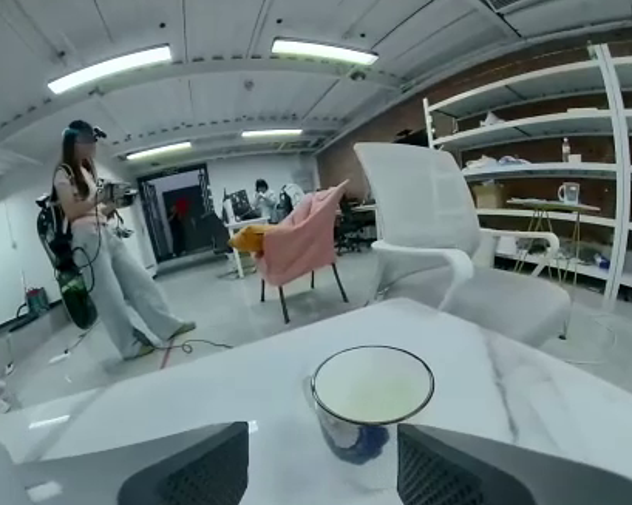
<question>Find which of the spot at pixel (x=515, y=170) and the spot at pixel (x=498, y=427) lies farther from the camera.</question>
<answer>The spot at pixel (x=515, y=170)</answer>
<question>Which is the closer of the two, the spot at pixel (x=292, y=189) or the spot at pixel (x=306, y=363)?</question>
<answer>The spot at pixel (x=306, y=363)</answer>
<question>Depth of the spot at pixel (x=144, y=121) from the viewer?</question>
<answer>3.42 metres</answer>
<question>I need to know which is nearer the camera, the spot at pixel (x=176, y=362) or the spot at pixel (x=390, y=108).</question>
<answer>The spot at pixel (x=176, y=362)</answer>
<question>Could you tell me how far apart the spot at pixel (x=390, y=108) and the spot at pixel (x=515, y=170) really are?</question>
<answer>2.86 metres</answer>
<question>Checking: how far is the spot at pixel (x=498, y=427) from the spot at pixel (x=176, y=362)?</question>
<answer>1.48 metres</answer>
